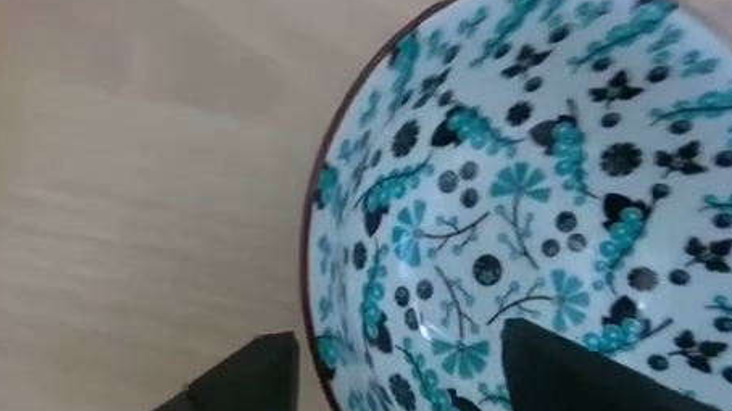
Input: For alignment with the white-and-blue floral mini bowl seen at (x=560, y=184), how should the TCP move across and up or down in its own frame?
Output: 5.1 cm right, 2.1 cm up
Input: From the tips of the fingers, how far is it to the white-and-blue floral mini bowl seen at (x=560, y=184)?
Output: 7.6 cm
